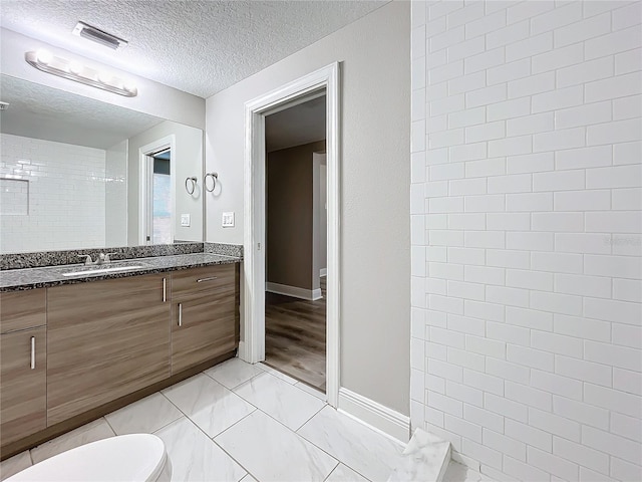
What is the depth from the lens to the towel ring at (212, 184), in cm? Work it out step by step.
Edge pixels: (210, 172), (210, 193)
Actual size parallel to the image plane ≈ 19.1 cm
Size in pixels = 193 - 172 = 21 px
Focal length ≈ 290 px
Depth = focal length · actual size / size in pixels = 290 · 19.1 / 21 = 263.8 cm
